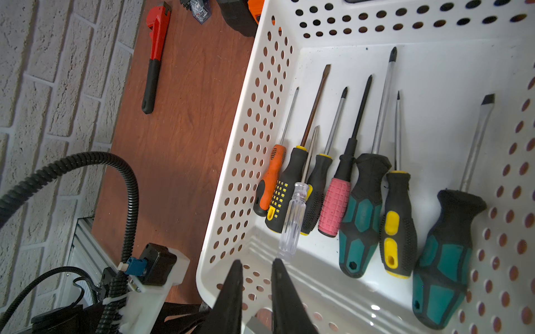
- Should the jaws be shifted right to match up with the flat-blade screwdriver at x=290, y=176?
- yes
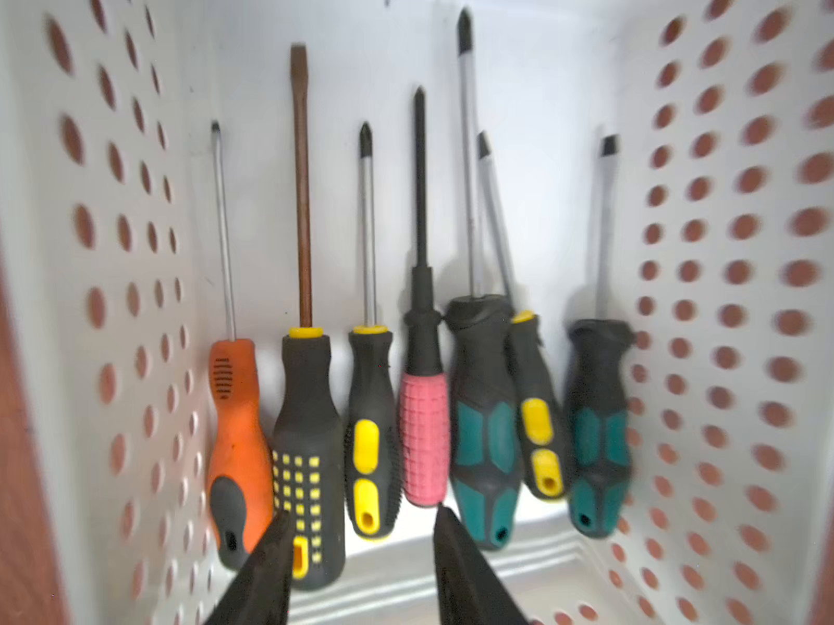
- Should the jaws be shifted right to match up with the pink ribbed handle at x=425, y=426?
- yes
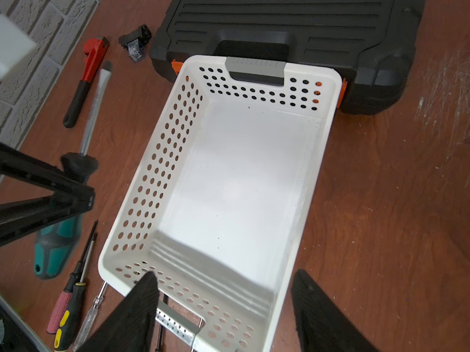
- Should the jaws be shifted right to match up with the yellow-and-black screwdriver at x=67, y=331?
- no
